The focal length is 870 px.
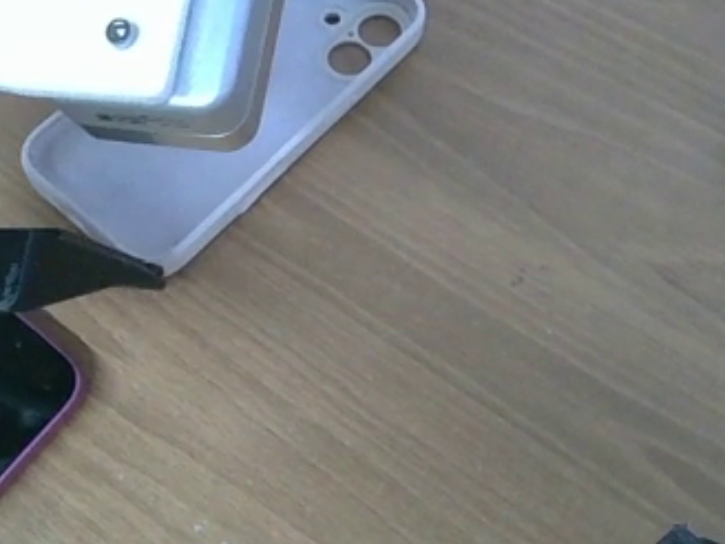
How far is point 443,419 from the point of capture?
0.276 meters

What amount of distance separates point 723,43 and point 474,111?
99mm

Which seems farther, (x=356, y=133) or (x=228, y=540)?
(x=356, y=133)

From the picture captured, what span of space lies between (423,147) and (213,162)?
0.075m

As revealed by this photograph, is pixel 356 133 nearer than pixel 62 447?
No

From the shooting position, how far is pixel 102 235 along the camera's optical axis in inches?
11.54

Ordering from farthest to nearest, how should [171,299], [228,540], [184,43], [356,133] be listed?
[356,133]
[171,299]
[228,540]
[184,43]

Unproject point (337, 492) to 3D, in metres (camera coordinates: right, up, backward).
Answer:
(-0.008, -0.067, -0.264)

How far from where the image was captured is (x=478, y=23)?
0.343 m

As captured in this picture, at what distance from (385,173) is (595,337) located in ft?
0.294

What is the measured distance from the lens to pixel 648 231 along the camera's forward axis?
309mm

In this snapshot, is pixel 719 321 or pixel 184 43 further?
pixel 719 321

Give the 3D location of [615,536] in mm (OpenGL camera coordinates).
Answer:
(74, -78, -265)

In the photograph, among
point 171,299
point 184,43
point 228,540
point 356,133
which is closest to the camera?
point 184,43

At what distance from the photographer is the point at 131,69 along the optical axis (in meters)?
0.156

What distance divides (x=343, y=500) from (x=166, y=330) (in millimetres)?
80

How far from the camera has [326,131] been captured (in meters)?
0.319

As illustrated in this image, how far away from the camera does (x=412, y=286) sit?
29.5 cm

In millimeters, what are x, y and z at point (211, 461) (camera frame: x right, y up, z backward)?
(-47, -59, -265)

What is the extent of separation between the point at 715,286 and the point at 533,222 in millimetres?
61

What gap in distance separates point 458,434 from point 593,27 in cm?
16.9

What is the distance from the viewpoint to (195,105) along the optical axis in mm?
159

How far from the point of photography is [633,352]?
0.290m
